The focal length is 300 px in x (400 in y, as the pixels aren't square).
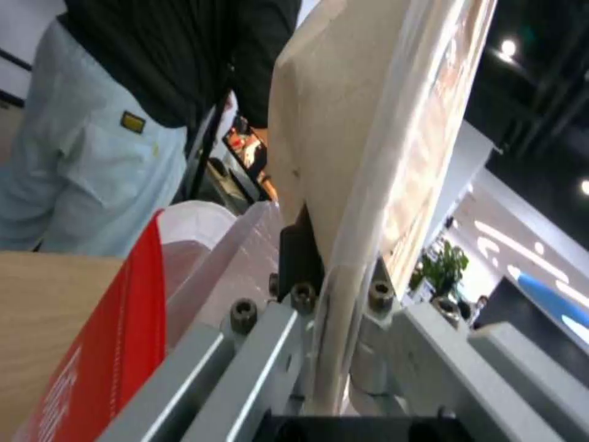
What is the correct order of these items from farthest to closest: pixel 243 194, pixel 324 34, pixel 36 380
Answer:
1. pixel 243 194
2. pixel 36 380
3. pixel 324 34

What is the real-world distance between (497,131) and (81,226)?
5.400m

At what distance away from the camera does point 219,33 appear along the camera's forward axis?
0.766 m

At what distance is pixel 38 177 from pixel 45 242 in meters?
0.134

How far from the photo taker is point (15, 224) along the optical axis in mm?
850

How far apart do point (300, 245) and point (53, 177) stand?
3.032 feet

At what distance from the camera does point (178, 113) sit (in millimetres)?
772

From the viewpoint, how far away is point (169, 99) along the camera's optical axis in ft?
2.404

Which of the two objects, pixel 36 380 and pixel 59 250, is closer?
pixel 36 380

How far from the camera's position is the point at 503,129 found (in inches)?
177.36

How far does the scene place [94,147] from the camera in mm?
693

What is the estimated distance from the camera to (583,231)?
168.95 inches

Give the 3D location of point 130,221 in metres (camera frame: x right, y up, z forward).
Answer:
(-0.453, 0.006, 0.831)

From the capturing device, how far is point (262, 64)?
74.8 cm

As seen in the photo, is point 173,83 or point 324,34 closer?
point 324,34

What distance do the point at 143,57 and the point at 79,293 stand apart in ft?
1.408

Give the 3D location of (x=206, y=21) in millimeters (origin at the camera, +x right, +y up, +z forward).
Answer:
(-211, 373, 725)

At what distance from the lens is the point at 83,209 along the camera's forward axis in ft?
2.476

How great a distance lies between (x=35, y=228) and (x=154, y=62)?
555 millimetres

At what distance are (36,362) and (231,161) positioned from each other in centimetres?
142.5

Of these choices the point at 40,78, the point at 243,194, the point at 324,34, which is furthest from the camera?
the point at 243,194

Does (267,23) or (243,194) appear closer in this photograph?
(267,23)

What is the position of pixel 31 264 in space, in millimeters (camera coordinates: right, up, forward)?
(-389, -45, 440)
